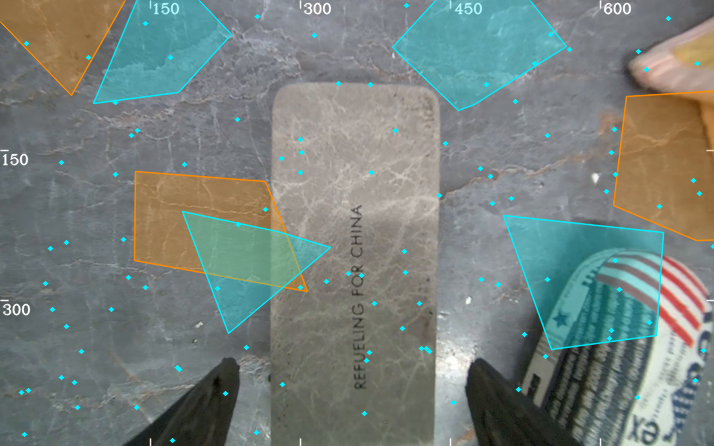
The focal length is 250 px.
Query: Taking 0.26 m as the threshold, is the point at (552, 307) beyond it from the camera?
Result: No
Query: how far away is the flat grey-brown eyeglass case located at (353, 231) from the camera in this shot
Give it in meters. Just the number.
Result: 0.098
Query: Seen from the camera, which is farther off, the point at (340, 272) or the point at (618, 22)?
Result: point at (618, 22)
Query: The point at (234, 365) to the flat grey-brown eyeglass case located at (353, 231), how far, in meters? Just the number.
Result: 0.068
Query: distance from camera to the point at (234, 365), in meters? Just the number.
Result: 0.098
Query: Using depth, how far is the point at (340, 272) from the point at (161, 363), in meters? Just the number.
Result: 0.110
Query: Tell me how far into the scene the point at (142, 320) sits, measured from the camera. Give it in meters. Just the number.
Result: 0.127
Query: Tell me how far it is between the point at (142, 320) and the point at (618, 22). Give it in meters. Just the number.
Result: 0.288
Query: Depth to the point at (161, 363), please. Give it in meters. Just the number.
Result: 0.128
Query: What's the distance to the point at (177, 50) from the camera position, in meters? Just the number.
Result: 0.124
